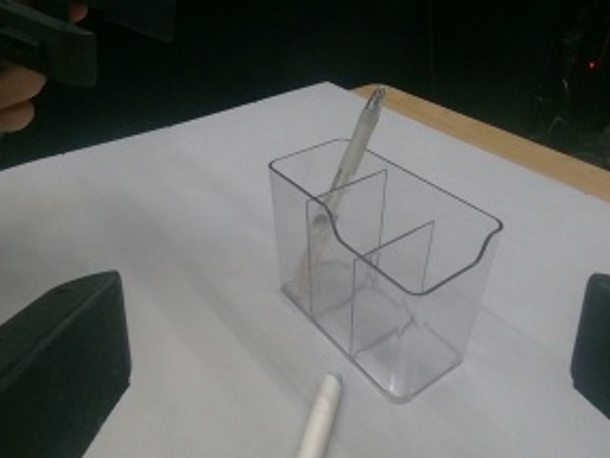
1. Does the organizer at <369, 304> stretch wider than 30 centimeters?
no
